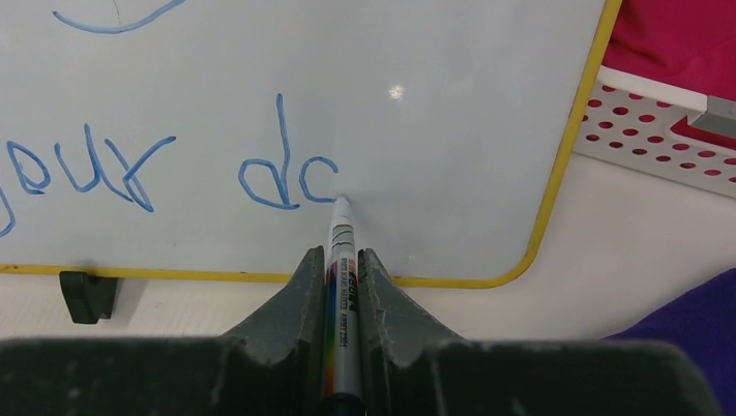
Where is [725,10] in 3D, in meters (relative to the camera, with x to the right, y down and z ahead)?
(0.197, -0.109, 0.254)

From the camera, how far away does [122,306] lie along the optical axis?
0.247 meters

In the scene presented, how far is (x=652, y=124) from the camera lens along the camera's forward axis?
25.5cm

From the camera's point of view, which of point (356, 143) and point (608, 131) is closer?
point (356, 143)

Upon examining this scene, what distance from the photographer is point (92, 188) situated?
20.8 cm

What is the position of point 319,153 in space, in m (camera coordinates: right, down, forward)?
(-0.022, -0.025, 0.205)

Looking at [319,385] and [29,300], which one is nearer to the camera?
[319,385]

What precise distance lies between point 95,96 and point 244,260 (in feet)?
0.338

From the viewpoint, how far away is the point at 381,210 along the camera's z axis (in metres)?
0.224

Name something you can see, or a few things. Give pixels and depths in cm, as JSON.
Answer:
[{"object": "white marker", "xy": [343, 267], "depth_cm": 13.3}, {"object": "whiteboard", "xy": [429, 60], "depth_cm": 18.6}]

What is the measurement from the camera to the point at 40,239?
226 millimetres

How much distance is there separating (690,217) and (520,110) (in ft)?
0.554

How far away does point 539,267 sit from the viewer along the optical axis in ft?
0.888

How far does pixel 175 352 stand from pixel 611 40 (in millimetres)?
312

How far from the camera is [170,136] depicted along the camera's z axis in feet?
0.625

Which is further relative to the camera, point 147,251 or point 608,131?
point 608,131

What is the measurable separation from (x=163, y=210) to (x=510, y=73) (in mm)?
171

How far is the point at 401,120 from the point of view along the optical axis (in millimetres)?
200
